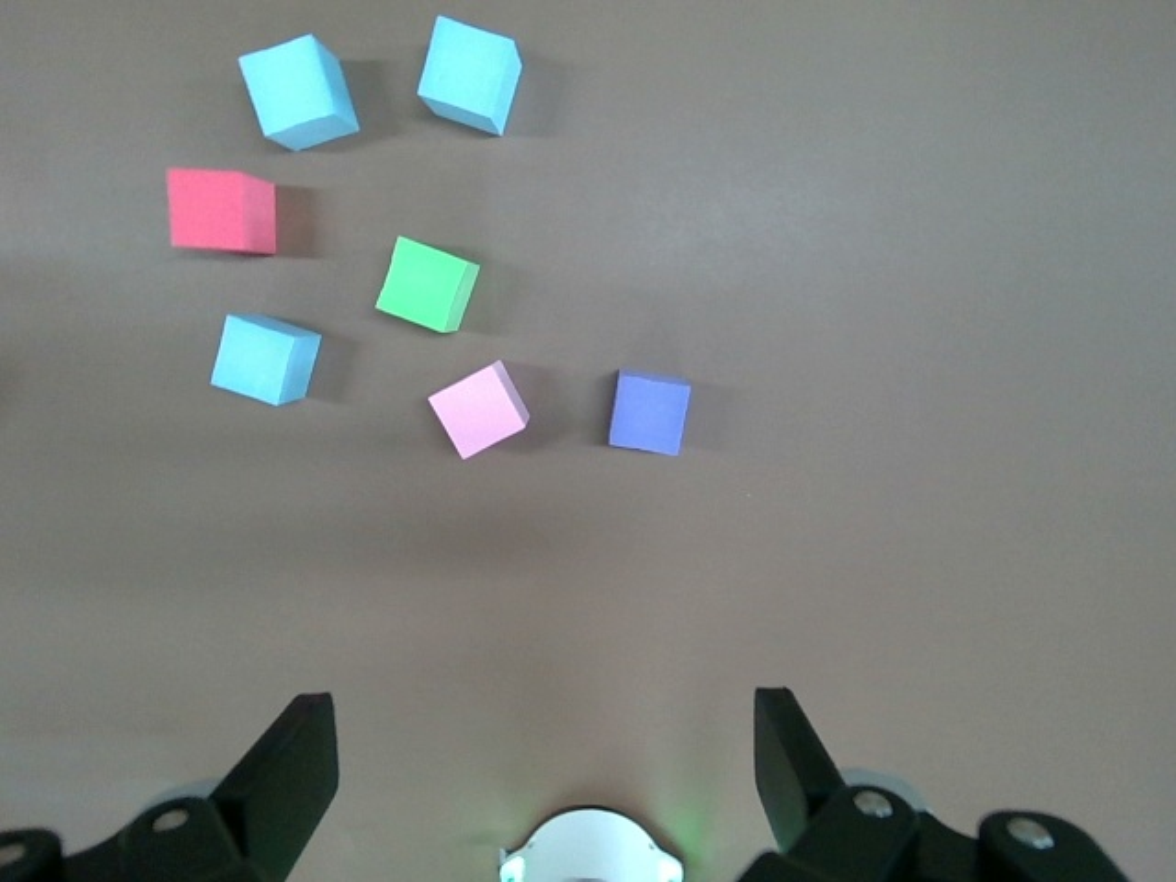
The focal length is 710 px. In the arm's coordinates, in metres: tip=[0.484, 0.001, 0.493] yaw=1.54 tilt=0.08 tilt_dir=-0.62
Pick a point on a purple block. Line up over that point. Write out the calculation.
Purple block: pixel (480, 408)
Spot straight below the gripper: (598, 410)
Gap right in the image ≈ -0.096 m
Gap up in the image ≈ 0.011 m
Image right, in the arm's axes = (cos(yaw), sin(yaw)) = (cos(1.54), sin(1.54)) = (0.031, 1.000)
Image up, in the arm's axes = (-sin(yaw), cos(yaw)) = (-1.000, 0.031)
Move = gap right × image right + gap up × image up = -0.096 × (0.031, 1.000) + 0.011 × (-1.000, 0.031) = (-0.014, -0.096) m
Goal = tip + move = (0.484, 0.001) + (-0.014, -0.096) = (0.470, -0.095) m
Length of the move = √((-0.014)² + (-0.096)²) = 0.097 m
Already lined up (within 0.02 m)? 0.097 ≥ 0.02, so no
